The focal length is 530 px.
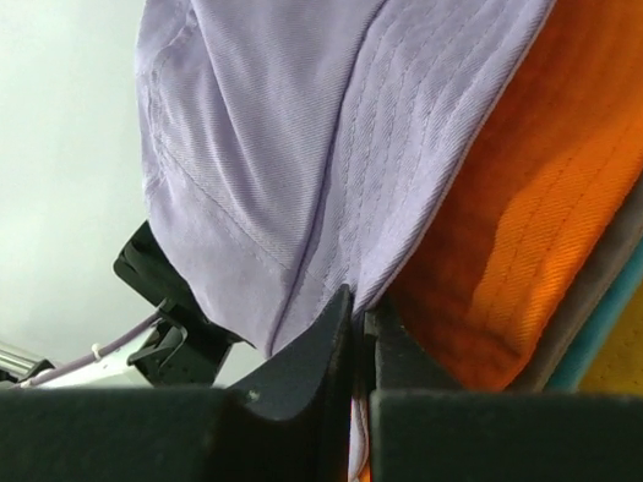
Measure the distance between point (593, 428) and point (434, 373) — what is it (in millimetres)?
53

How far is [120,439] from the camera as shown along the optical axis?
0.03m

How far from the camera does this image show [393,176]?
13.1 centimetres

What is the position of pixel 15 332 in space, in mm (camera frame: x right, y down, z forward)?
(-531, 159, 996)

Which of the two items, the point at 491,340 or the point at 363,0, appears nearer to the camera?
the point at 491,340

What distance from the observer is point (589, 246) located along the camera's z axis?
0.338 feet

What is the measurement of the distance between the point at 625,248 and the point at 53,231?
91.2 centimetres

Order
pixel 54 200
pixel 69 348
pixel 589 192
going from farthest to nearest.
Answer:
1. pixel 69 348
2. pixel 54 200
3. pixel 589 192

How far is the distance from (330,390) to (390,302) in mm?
52

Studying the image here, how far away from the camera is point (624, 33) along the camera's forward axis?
0.12m

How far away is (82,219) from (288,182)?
786mm

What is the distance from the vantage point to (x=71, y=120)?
78.5 cm

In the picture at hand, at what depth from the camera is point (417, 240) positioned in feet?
0.37

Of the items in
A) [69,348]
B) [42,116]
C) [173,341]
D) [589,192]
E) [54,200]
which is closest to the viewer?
[589,192]

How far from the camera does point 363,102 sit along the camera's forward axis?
0.465 ft

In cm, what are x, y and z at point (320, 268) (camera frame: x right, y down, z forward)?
(0.0, 0.8, 15.8)

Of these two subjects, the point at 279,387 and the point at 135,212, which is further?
the point at 135,212

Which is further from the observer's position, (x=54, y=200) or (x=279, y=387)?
(x=54, y=200)

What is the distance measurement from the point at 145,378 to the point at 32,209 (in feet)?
1.71

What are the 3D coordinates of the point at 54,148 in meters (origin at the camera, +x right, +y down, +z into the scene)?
(-0.382, -0.135, 0.810)

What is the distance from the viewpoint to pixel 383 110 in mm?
135

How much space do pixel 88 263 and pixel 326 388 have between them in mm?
897

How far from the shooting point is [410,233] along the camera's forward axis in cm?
11.4
